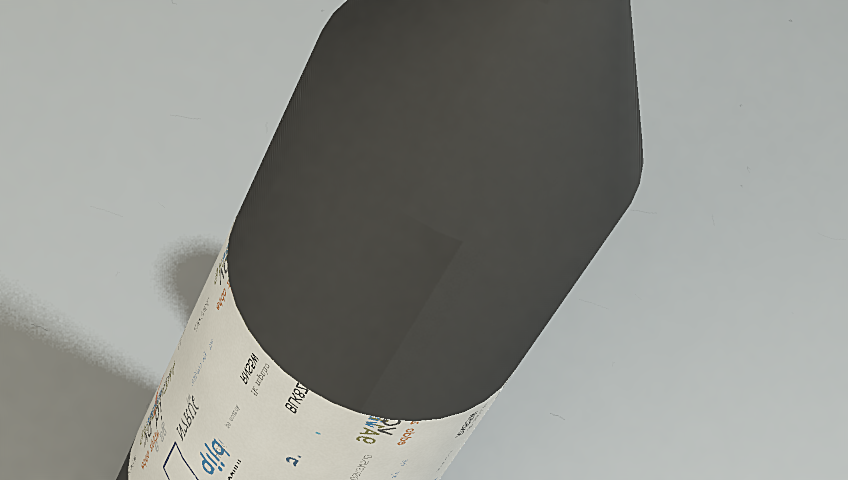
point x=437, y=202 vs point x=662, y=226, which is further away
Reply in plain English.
Farther: point x=662, y=226

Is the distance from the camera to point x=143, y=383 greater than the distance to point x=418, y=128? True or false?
true

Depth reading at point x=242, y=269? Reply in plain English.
About 53.0 centimeters.

